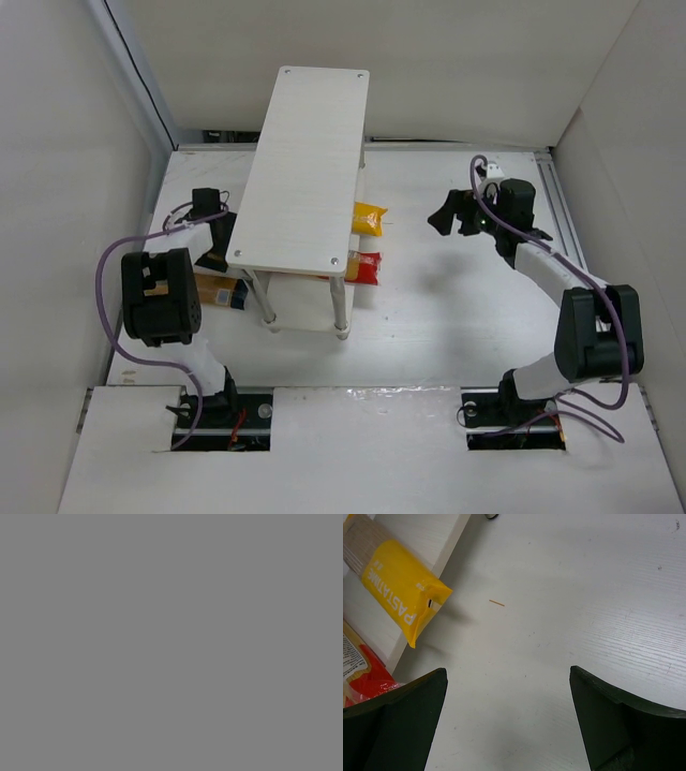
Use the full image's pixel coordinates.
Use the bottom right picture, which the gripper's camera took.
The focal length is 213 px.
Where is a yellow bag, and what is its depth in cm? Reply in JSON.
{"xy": [402, 599], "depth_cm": 24.7}
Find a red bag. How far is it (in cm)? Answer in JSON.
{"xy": [367, 677], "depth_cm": 24.9}
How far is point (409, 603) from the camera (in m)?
0.24
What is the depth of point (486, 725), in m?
0.29
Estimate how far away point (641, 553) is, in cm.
25.1
